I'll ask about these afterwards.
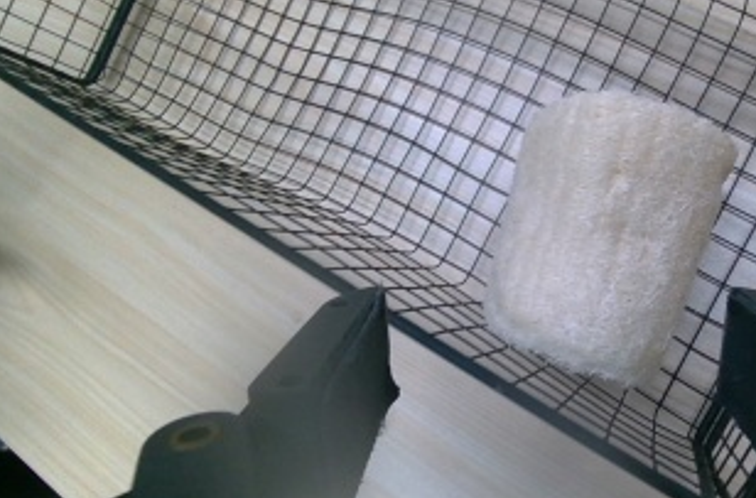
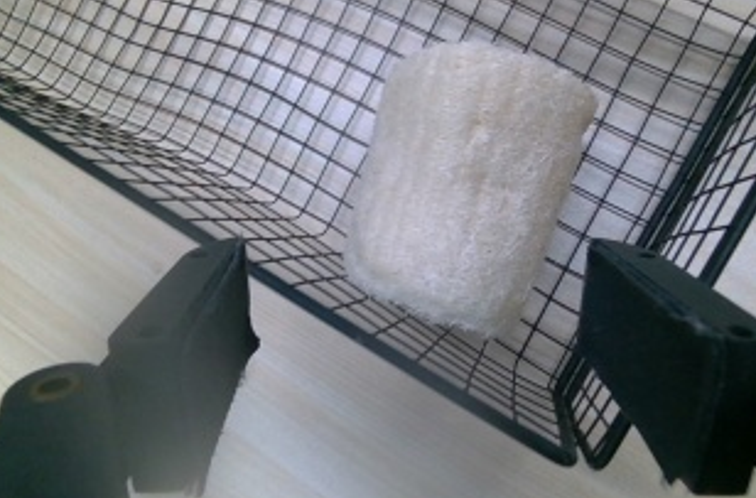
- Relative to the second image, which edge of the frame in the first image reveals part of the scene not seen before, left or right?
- left
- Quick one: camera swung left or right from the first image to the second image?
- right
